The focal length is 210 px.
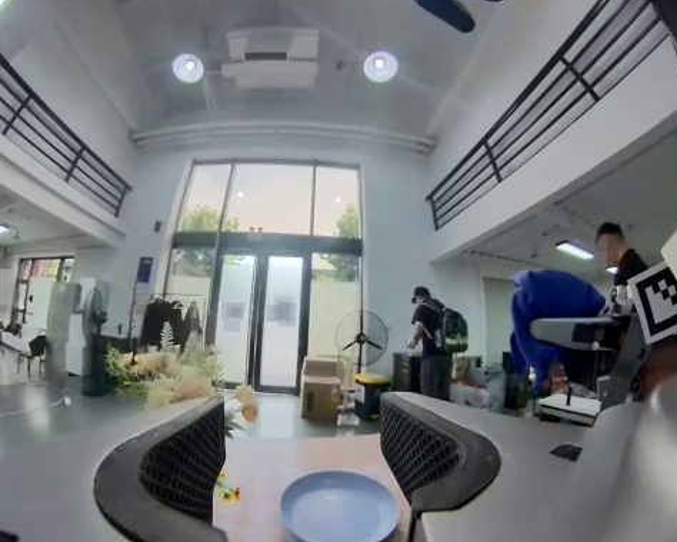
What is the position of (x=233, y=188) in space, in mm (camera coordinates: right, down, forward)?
(-2013, -1680, 3856)

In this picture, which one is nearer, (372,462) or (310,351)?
(372,462)

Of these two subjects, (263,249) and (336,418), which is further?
(263,249)

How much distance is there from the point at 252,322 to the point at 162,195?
3030 mm

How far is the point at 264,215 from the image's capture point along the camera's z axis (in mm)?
3809

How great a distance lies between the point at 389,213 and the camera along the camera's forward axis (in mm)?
3996

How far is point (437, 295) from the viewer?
3.75 meters

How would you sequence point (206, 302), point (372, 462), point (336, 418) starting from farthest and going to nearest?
point (206, 302)
point (336, 418)
point (372, 462)

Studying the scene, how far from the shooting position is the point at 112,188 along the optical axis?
8.844 feet

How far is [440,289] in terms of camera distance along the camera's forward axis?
3.79 m

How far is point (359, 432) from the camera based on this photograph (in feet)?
6.94

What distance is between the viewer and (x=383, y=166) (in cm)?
428.2

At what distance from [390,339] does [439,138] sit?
3.94 metres

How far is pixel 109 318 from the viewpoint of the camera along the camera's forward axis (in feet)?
8.03

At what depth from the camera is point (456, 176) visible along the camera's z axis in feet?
11.29

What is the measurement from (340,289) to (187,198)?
350.2 centimetres

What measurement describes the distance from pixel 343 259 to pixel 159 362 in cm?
362.6

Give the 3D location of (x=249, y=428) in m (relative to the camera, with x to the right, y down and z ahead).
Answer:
(-0.937, 1.728, 1.887)

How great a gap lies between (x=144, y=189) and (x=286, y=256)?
3.24 metres

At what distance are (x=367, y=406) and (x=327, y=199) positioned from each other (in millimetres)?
3559

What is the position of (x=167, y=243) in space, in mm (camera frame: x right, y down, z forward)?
(-2987, -548, 3143)

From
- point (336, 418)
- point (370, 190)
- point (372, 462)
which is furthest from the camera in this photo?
point (370, 190)

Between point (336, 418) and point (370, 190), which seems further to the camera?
point (370, 190)
